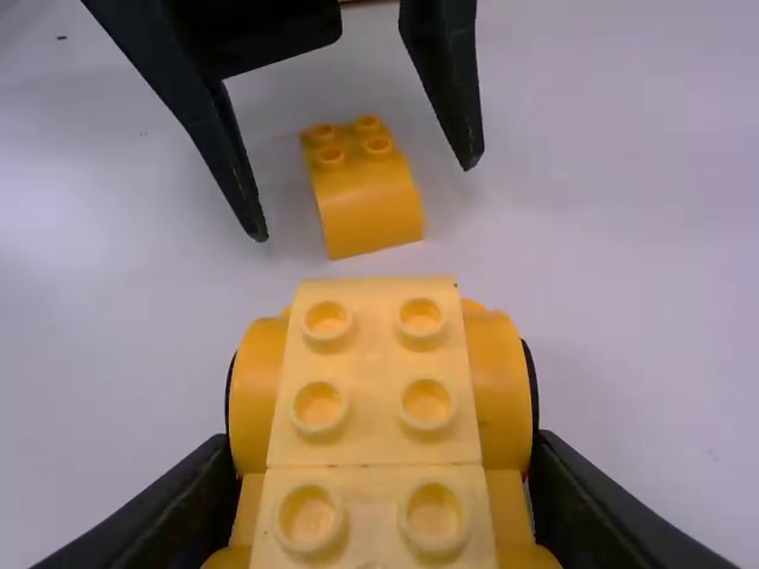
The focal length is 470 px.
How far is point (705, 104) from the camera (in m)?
0.20
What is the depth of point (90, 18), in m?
0.34
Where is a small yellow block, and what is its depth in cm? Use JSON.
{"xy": [369, 213], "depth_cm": 15.0}
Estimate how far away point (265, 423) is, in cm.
8.5
